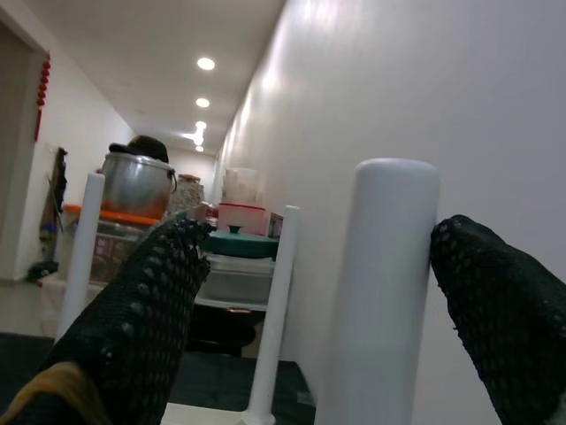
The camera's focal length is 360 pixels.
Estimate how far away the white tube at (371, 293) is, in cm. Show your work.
True size ≈ 2.3 cm
Edges: (338, 289), (424, 300)
Size in pixels = √((424 - 338)² + (300 - 289)²) = 87 px
Distance = focal length × true size / size in pixels = 360 × 2.3 / 87 = 9.5 cm
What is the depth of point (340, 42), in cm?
105.0
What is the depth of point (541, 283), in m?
0.067
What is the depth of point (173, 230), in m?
0.087
